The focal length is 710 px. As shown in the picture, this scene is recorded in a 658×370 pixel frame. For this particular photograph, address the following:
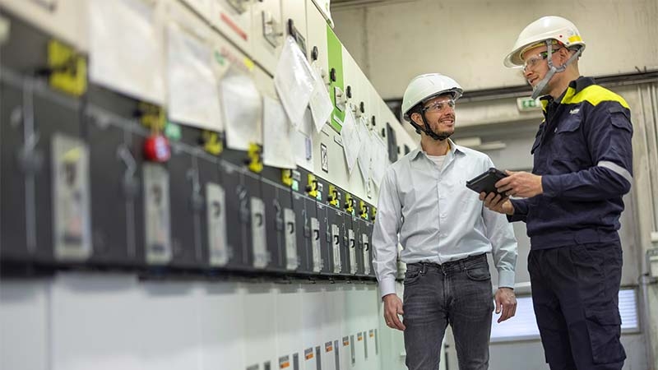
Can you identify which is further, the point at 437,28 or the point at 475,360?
the point at 437,28

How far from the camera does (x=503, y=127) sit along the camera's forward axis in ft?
22.6

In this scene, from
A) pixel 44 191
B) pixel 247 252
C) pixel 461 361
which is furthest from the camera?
pixel 461 361

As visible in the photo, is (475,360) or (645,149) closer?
(475,360)

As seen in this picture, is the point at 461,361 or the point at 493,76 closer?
the point at 461,361

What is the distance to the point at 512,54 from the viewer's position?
2957 millimetres

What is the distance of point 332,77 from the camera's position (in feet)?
10.9

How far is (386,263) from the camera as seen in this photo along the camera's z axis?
2994mm

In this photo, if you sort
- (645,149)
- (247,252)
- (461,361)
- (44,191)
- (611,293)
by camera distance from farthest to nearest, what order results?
(645,149) > (461,361) > (611,293) > (247,252) > (44,191)

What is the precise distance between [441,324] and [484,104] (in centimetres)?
429

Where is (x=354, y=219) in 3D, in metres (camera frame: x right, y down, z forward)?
(0.13, 0.18, 3.59)

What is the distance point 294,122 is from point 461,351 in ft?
3.89

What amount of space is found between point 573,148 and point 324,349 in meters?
1.23

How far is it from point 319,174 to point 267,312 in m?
0.84

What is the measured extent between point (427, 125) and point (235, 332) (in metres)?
1.45

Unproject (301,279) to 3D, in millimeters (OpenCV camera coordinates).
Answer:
(-102, 352, 2643)

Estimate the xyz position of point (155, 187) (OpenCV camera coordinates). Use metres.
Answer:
(-0.35, 0.01, 1.45)

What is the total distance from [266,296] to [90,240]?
1046 millimetres

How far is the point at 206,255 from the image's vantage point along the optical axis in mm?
1677

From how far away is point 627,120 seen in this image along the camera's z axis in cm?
246

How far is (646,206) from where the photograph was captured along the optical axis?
640 cm

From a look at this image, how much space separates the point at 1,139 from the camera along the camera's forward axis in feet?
3.44

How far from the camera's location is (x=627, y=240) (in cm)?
652
